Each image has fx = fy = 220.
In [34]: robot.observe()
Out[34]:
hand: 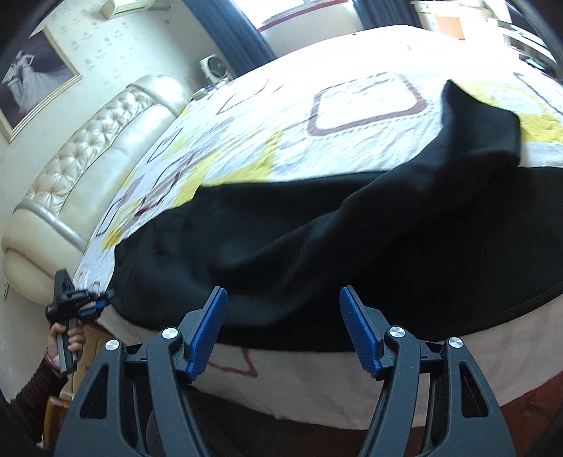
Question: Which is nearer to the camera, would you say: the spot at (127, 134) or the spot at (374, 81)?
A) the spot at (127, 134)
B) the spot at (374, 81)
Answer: B

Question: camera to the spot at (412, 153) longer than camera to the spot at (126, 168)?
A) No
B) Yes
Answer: A

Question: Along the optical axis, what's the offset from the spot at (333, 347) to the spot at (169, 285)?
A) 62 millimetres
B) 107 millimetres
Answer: B

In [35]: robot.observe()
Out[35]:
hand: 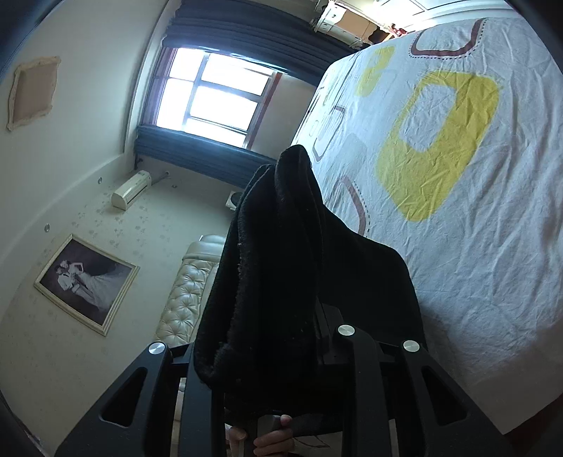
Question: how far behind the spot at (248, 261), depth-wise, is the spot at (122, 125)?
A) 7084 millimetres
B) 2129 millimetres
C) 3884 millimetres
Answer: B

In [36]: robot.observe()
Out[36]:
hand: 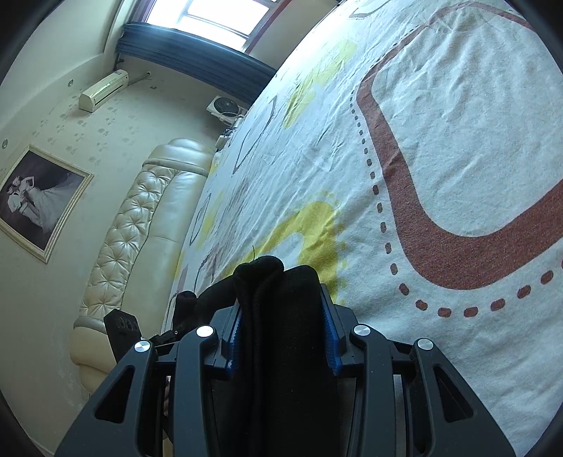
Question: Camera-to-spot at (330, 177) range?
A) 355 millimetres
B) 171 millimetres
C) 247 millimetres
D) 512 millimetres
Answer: B

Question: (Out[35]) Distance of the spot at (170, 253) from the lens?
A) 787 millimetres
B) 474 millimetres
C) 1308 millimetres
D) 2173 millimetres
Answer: D

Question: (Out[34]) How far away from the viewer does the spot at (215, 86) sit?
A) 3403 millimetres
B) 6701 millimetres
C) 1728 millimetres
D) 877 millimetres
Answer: C

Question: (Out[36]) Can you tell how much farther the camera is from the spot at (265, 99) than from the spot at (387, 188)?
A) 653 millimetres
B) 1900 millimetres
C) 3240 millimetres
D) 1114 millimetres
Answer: A

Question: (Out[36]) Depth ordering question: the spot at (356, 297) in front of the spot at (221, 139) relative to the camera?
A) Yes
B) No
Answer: A

